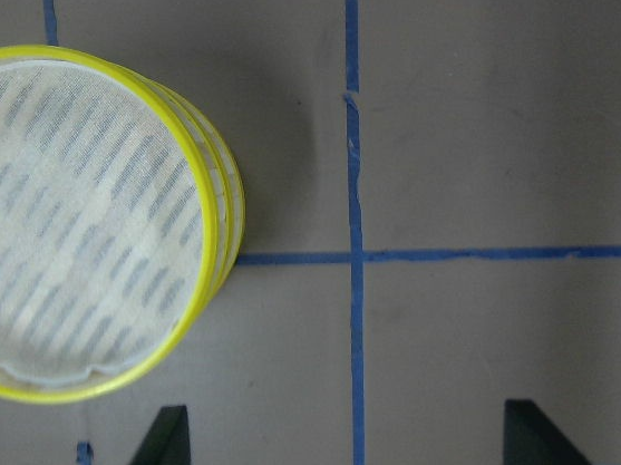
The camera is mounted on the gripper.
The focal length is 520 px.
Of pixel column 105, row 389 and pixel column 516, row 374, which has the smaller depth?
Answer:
pixel column 105, row 389
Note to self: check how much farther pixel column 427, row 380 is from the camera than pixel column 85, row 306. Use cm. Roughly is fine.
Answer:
10 centimetres, approximately.
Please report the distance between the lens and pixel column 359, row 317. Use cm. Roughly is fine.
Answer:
Depth: 44 centimetres.
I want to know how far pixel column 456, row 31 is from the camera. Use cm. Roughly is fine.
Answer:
It's about 41 centimetres away.
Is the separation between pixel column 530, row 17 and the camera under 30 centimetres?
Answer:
No.
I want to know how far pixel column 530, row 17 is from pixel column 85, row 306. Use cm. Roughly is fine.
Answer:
approx 39 centimetres
